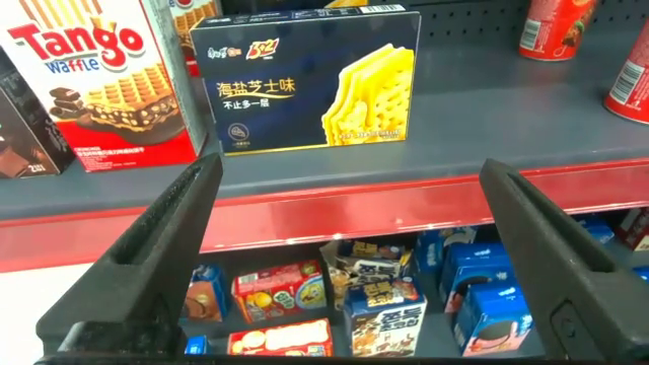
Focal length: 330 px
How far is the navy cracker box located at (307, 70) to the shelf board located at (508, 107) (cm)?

around 21.7 cm

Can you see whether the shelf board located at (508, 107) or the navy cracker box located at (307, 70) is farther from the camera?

the shelf board

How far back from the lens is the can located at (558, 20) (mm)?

around 391 mm

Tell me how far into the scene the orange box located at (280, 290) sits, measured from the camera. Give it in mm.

around 539 mm

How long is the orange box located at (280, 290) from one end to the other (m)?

around 0.144 m

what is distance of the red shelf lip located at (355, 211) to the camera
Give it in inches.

around 9.8 in

